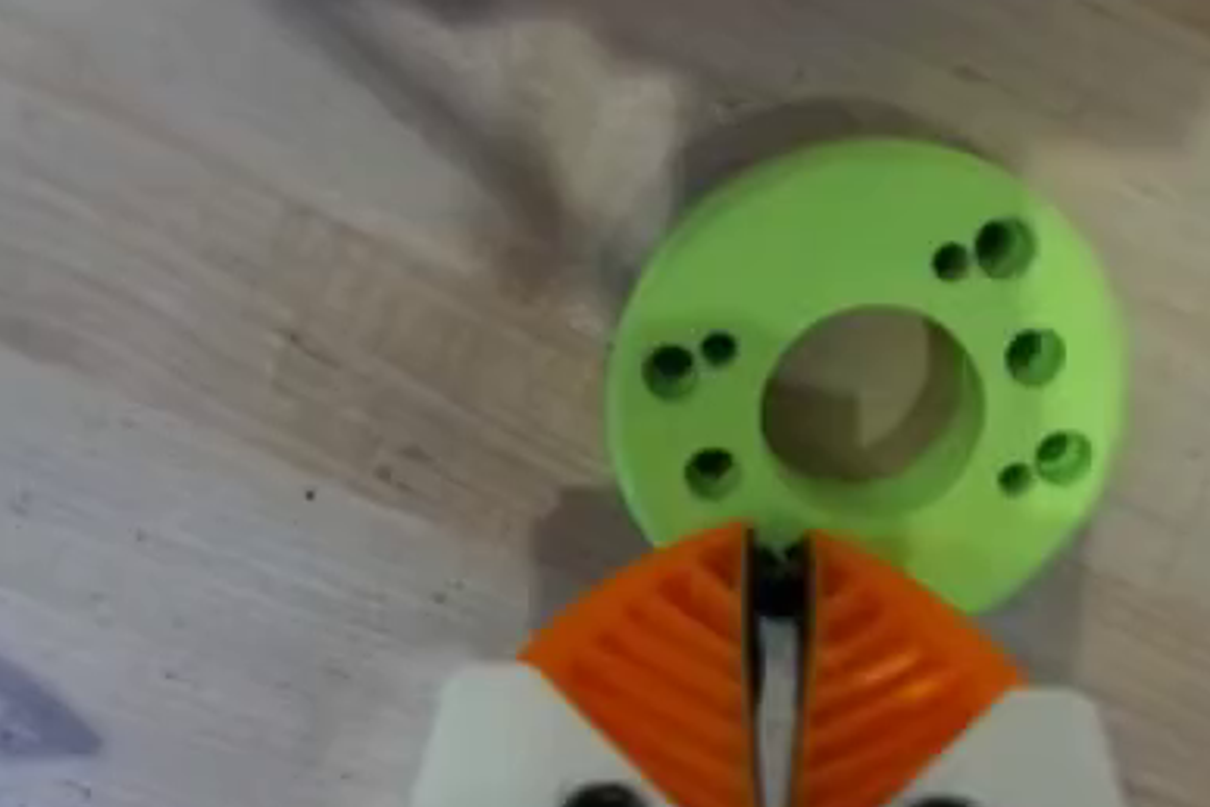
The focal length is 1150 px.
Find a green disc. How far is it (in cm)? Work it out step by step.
Pixel: (877, 223)
Opposite edges: (626, 308), (1122, 413)
Apparent size = sqrt((1122 - 626)^2 + (413 - 308)^2) = 507 px
True size ≈ 8.8 cm
Depth = focal length * true size / apparent size = 1150 * 8.8 / 507 = 20.0 cm
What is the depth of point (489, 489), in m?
0.213
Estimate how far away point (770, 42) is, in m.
0.192
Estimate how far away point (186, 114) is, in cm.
18.8
